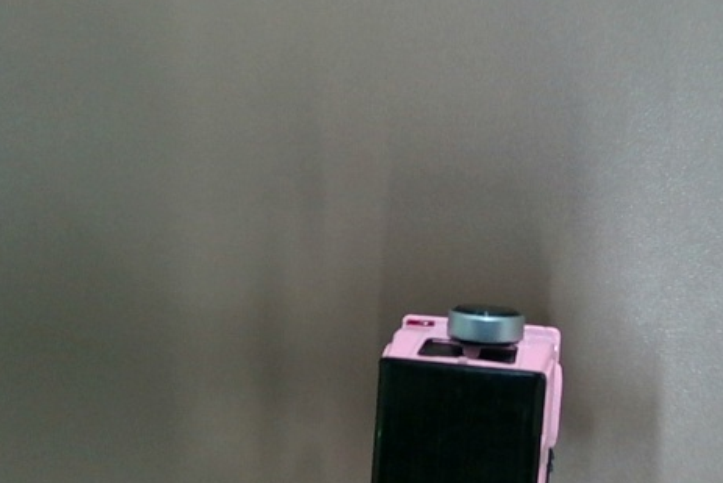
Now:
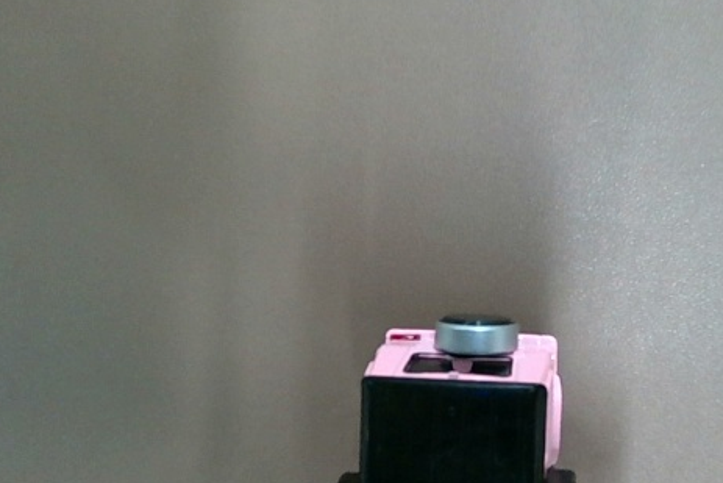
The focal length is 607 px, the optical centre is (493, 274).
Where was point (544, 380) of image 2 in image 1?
moved
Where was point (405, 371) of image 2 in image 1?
moved
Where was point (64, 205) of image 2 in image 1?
out of view
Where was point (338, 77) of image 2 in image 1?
out of view
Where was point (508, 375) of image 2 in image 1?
moved
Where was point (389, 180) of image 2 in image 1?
out of view
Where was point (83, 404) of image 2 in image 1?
out of view
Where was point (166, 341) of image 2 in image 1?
out of view
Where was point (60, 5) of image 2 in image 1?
out of view
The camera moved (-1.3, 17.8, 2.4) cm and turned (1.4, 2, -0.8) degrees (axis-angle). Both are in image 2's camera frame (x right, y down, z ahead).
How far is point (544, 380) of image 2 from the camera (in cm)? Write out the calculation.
Same point in image 1: it moved, so can't triangulate
Depth by eye ≈ 13.1 cm
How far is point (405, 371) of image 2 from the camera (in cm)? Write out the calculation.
Same point in image 1: it moved, so can't triangulate
Depth by eye ≈ 13.2 cm
